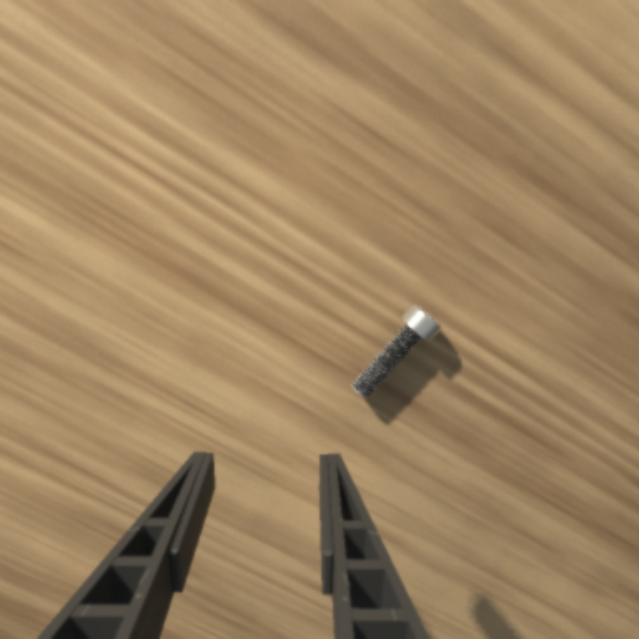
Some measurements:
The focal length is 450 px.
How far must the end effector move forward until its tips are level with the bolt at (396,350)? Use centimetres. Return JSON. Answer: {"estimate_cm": 4.8}
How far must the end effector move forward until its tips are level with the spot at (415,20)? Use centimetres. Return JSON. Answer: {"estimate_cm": 5.9}
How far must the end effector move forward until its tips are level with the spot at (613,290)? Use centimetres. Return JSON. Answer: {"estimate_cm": 5.8}
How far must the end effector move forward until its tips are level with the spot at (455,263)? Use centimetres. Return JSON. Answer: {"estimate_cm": 5.7}
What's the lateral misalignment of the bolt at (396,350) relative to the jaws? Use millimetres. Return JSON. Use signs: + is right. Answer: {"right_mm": 40}
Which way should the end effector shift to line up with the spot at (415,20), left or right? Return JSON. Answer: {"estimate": "right"}
